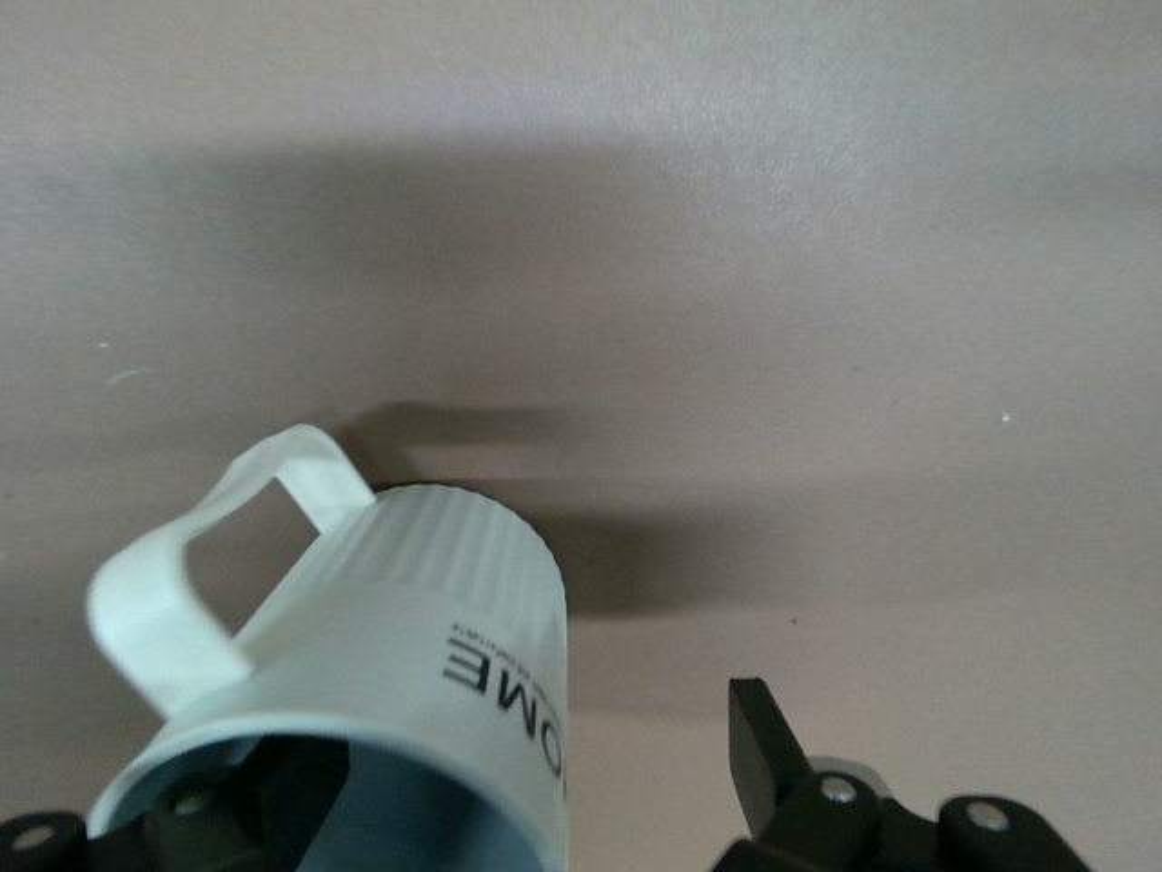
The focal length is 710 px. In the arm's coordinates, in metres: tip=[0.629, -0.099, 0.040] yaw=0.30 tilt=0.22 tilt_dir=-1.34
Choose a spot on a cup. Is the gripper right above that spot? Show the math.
Cup: pixel (409, 640)
Where the gripper would land: (548, 603)
Gap right in the image ≈ -0.021 m
Gap up in the image ≈ 0.034 m, after correcting for the viewing angle (in raw pixels, the point is below the landing spot)
Image right, in the arm's axes = (cos(yaw), sin(yaw)) = (cos(0.30), sin(0.30)) = (0.955, 0.296)
Image up, in the arm's axes = (-sin(yaw), cos(yaw)) = (-0.296, 0.955)
Move = gap right × image right + gap up × image up = -0.021 × (0.955, 0.296) + 0.034 × (-0.296, 0.955) = (-0.030, 0.026) m
Target = tip + move = (0.629, -0.099) + (-0.030, 0.026) = (0.599, -0.073) m
Distance to move = √((-0.030)² + 0.026²) = 0.040 m
Lined up (within 0.02 m)? 0.040 ≥ 0.02, so no
